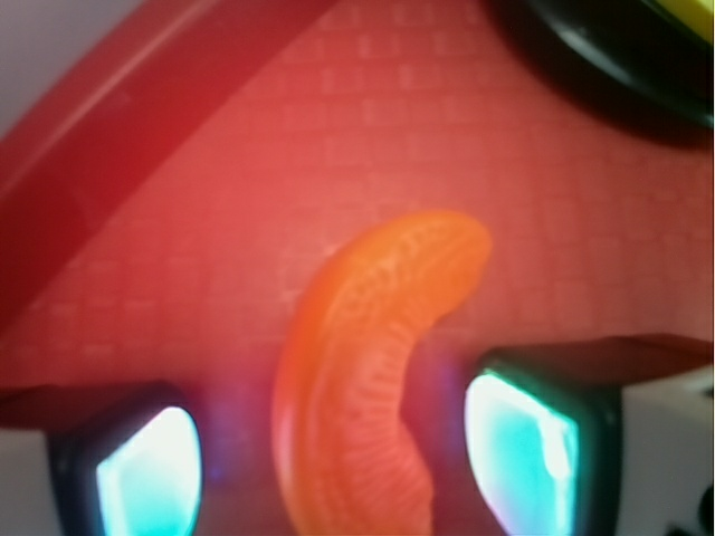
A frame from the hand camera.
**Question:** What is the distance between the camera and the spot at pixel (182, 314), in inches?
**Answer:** In this image, the depth of the spot at pixel (182, 314) is roughly 2.8 in.

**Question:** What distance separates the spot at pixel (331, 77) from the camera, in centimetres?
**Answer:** From the viewpoint of this photo, the spot at pixel (331, 77) is 7.8 cm away.

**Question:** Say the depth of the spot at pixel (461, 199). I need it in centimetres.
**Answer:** The camera is separated from the spot at pixel (461, 199) by 7.4 cm.

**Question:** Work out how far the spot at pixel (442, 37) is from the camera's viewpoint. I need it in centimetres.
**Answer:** The spot at pixel (442, 37) sits 7.9 cm from the camera.

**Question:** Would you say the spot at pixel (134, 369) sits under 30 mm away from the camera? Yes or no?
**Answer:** No

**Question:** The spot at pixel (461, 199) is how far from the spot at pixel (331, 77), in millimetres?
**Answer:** Taking depth into account, the spot at pixel (331, 77) and the spot at pixel (461, 199) are 38 mm apart.

